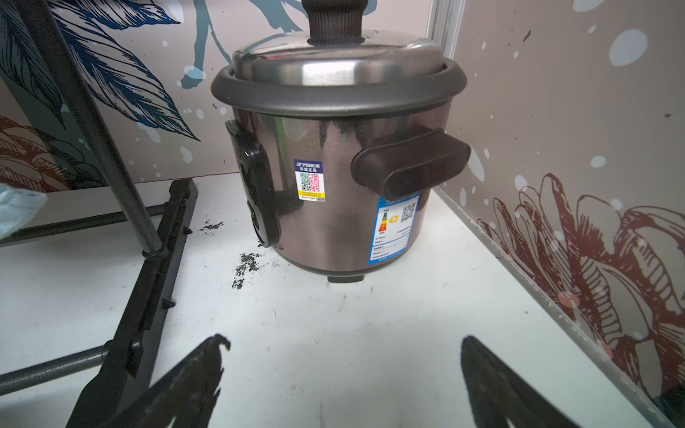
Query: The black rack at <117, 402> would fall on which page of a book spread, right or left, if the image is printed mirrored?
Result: right
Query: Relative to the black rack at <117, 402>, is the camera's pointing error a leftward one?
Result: no
